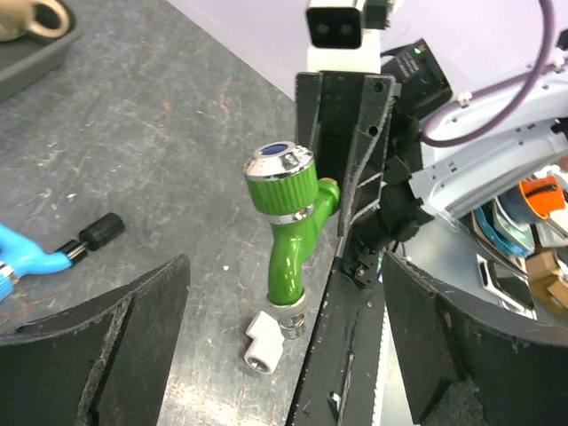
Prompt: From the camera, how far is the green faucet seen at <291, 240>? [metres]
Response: 0.189 m

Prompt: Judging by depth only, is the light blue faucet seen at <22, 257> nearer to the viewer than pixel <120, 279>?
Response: Yes

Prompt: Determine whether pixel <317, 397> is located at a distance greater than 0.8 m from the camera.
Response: No

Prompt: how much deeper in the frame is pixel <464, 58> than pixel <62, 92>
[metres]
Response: 0.204 m

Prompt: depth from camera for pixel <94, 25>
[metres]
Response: 0.568 m

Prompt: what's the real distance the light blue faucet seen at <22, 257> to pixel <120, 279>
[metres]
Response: 0.094 m

